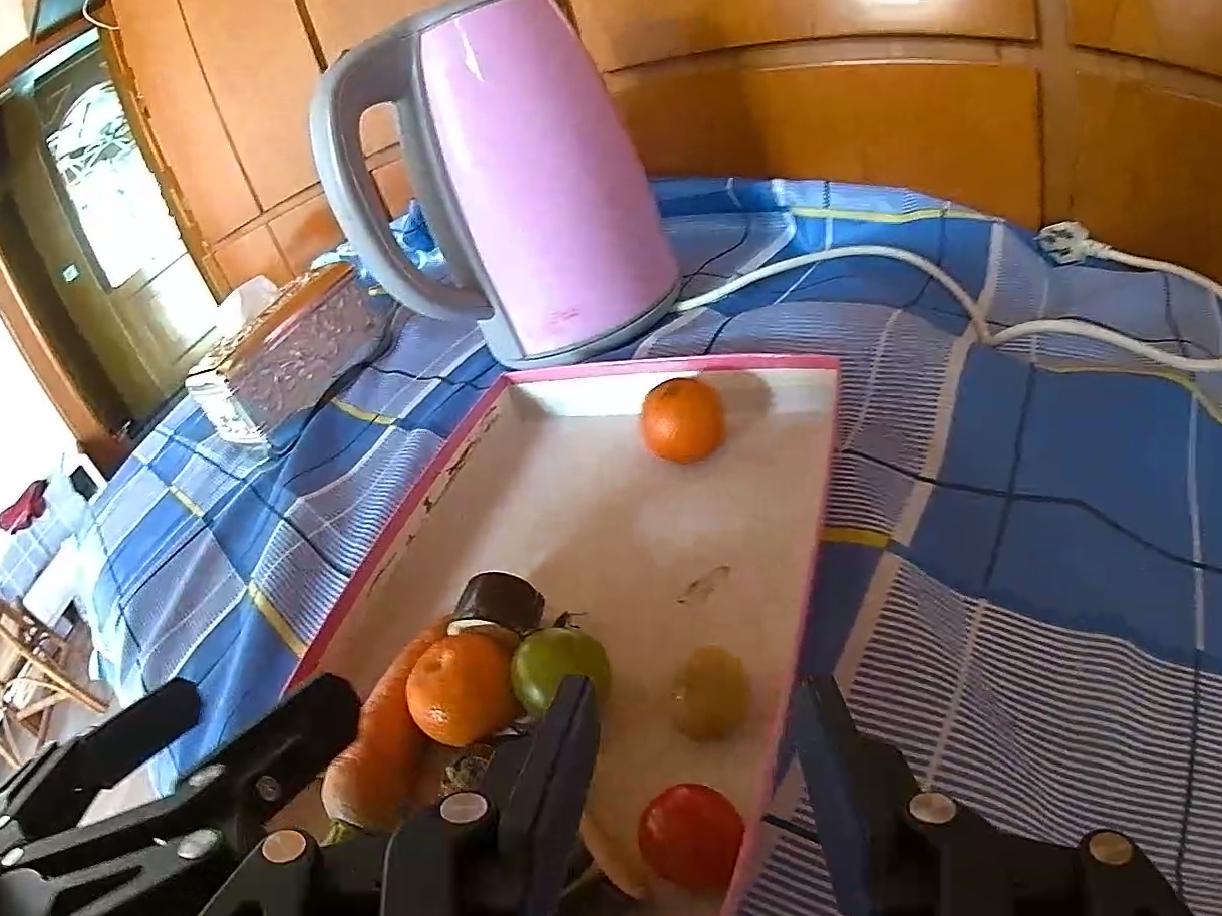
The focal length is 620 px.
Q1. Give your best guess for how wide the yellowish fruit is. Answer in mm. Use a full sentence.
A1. A gripper closing on the yellowish fruit needs an opening of about 24 millimetres.

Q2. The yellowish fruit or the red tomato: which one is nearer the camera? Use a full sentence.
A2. When the yellowish fruit and the red tomato are compared by distance to the camera, the closer is the red tomato.

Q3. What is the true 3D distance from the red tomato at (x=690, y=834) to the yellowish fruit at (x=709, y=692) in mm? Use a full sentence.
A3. A straight line from the red tomato to the yellowish fruit would be 44 millimetres long.

